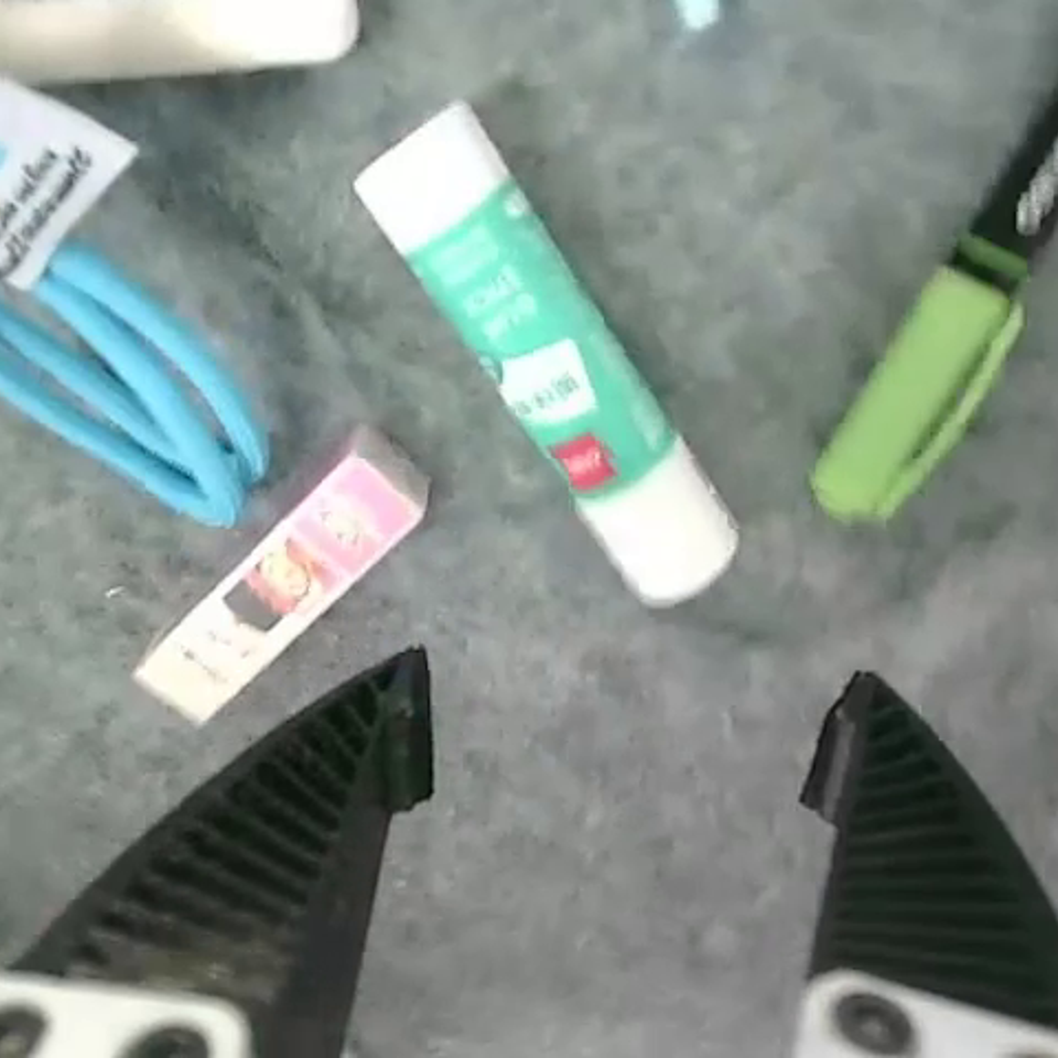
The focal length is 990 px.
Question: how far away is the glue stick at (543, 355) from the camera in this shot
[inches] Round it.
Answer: approximately 6 in

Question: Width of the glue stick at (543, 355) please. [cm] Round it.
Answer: approximately 2 cm

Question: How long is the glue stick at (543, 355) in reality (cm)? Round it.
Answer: approximately 8 cm

